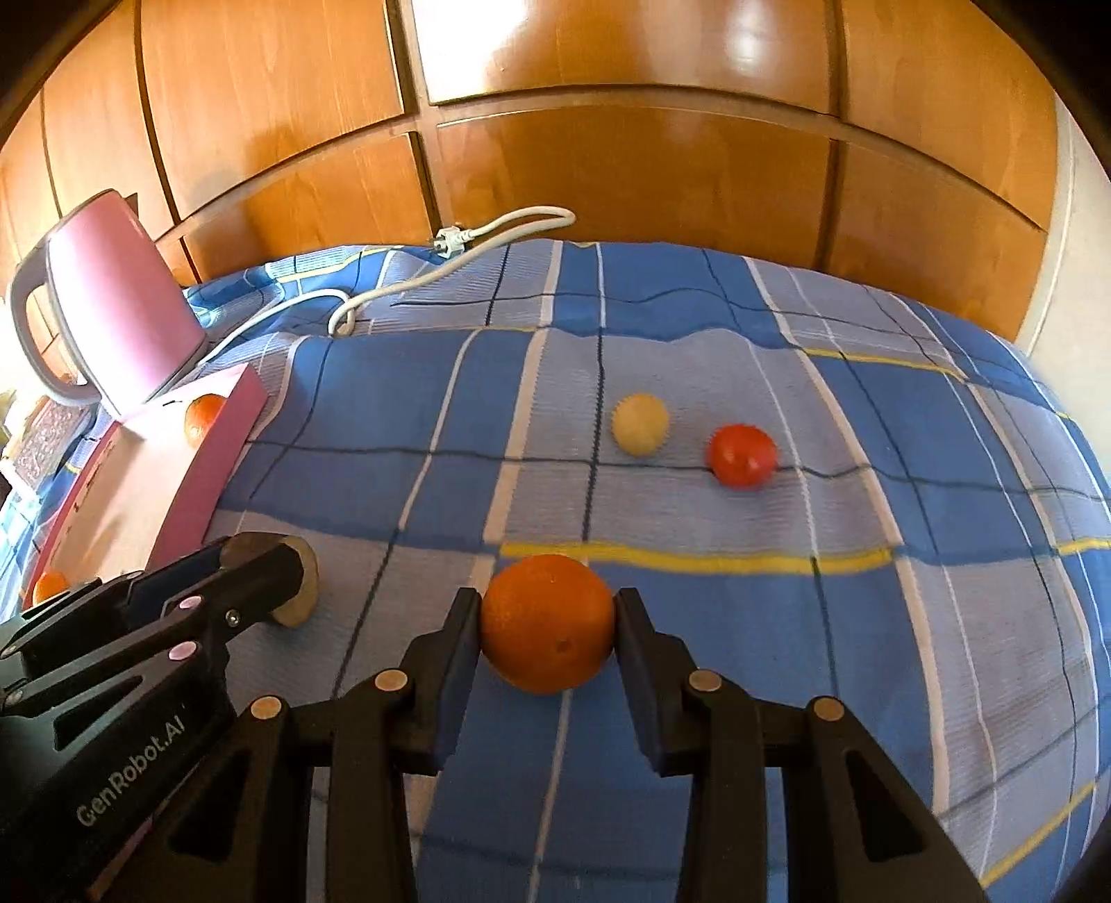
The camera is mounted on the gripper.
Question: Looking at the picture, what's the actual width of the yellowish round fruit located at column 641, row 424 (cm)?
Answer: The yellowish round fruit located at column 641, row 424: about 2.6 cm.

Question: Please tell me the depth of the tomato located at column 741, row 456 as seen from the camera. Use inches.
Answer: Around 6.3 in.

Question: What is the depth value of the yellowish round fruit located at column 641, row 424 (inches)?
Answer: Its depth is about 7.0 in.

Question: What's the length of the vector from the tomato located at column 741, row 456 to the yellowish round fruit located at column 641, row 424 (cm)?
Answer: Roughly 4.5 cm in a straight line.

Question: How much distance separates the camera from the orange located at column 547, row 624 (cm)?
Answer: It's 10.1 cm away.

